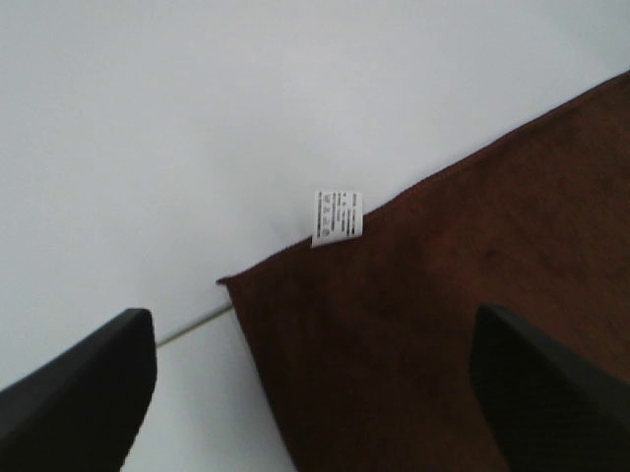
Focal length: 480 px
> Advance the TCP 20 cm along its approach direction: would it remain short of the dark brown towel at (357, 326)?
No
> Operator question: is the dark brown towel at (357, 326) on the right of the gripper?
Yes
